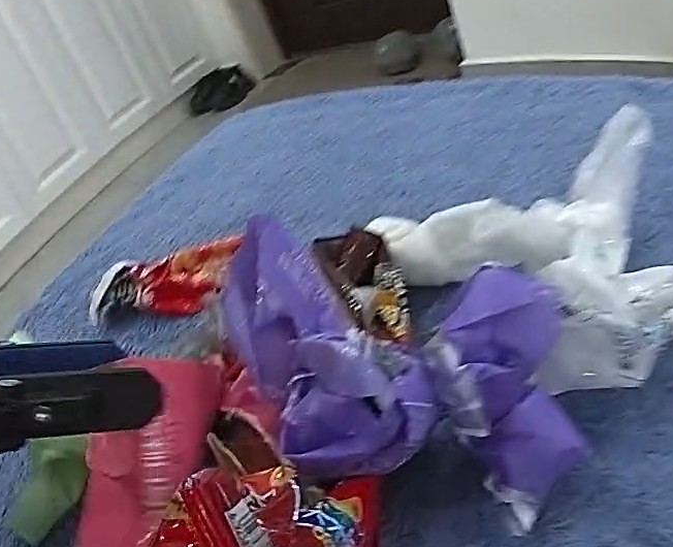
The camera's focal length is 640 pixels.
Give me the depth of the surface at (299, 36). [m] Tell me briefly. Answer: Somewhere near 2.54 m.
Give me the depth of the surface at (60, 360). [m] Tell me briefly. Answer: Somewhere near 0.16 m.
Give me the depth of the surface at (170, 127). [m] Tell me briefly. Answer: Somewhere near 2.29 m.
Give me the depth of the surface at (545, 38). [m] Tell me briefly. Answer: Somewhere near 1.51 m.
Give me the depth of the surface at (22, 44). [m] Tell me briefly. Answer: Somewhere near 1.73 m.
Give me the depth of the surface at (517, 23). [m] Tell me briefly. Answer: Somewhere near 1.52 m.
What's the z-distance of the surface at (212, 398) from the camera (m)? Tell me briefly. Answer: Close to 0.18 m.
